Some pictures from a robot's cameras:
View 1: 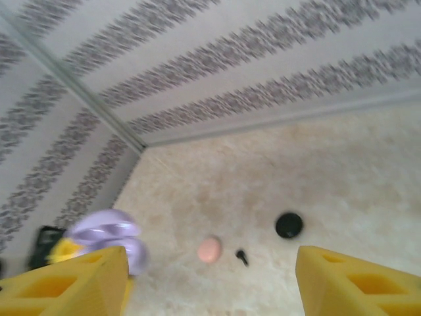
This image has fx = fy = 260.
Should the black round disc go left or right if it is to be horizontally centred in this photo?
Left.

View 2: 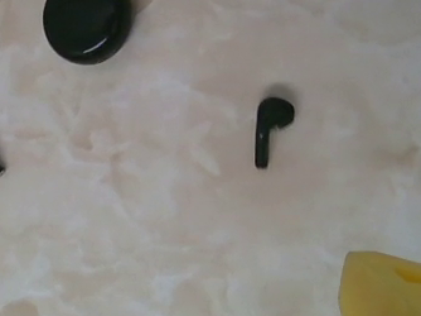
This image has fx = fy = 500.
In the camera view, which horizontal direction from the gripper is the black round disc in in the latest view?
Left.

